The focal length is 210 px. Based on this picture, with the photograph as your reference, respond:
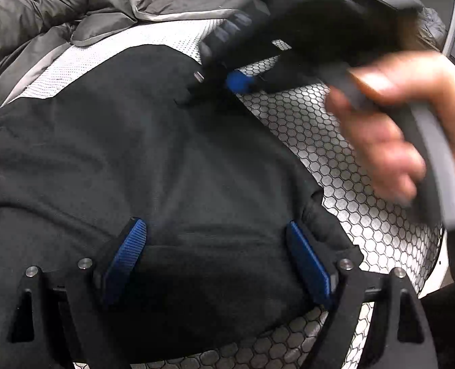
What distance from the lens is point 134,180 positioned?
15.8 centimetres

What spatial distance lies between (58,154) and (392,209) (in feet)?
1.046

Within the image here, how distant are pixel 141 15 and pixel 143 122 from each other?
1.682ft

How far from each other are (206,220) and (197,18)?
558mm

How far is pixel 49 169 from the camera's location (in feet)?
0.483

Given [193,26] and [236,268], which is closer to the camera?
[236,268]

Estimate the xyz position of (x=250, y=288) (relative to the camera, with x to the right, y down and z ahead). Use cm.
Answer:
(1.5, 6.7, 12.2)

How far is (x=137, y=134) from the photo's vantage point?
6.64 inches

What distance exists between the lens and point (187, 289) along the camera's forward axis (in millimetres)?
121

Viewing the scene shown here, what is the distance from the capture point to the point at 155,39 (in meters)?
0.381

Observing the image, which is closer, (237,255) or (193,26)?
(237,255)

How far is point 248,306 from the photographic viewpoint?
4.62 inches

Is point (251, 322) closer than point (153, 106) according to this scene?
Yes

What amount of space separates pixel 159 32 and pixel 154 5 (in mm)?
151

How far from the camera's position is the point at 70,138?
0.162 m

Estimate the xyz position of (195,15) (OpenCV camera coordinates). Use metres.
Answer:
(-0.081, -0.459, 0.423)

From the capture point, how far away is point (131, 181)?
157mm
